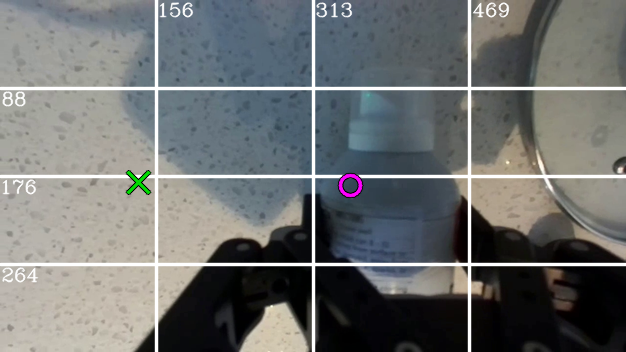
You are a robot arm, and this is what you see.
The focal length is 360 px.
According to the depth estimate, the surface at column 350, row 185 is 13.1 centimeters from the camera.
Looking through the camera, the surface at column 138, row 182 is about 16.4 centimeters away.
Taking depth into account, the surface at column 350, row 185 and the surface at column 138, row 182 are 10.0 centimeters apart.
